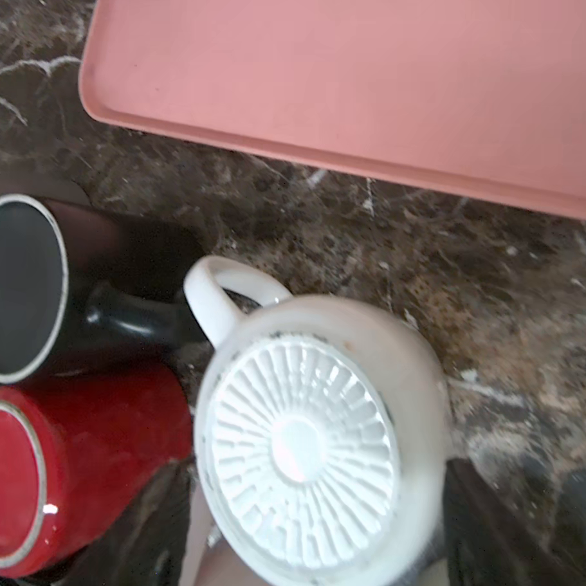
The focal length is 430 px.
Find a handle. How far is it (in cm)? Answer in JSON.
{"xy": [218, 275], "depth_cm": 19.4}
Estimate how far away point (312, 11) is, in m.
0.252
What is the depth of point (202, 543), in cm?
17.7
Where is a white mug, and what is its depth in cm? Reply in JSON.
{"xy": [321, 417], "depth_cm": 14.0}
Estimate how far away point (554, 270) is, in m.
0.194
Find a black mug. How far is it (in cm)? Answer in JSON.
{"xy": [67, 275], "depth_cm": 18.1}
